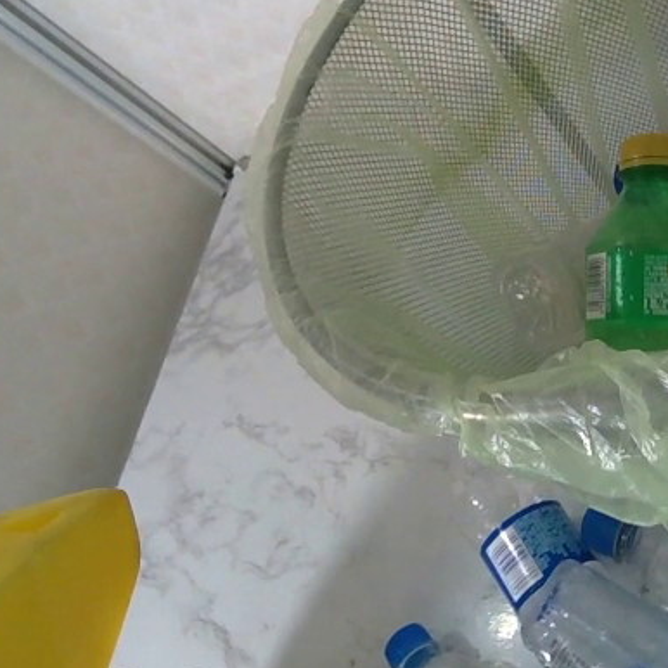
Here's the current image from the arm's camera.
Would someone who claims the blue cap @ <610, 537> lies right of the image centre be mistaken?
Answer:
No.
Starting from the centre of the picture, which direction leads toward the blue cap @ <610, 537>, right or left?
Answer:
Right.
